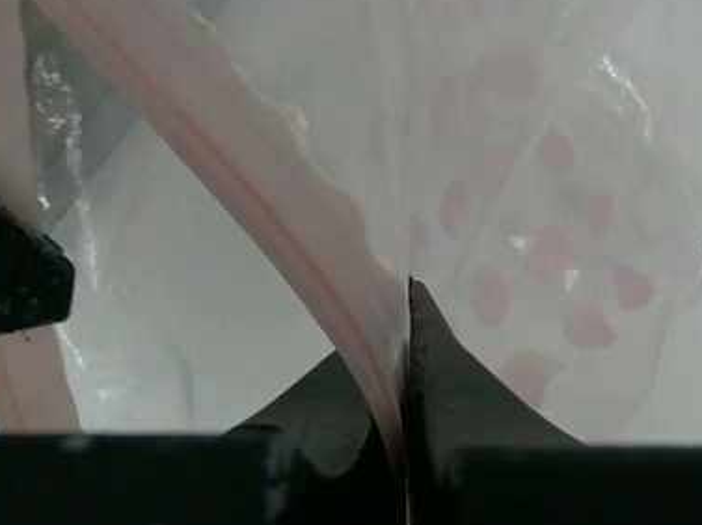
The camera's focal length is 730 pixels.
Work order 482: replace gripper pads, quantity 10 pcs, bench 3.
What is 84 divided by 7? 84 divided by 7 is 12.
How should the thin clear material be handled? Gently, without tearing it
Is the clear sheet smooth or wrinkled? Wrinkled
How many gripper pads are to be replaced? The work order calls for 10 pcs.
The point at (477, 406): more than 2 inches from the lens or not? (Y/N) Y
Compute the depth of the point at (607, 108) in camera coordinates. about 15.5 inches
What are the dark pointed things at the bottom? Gripper jaws
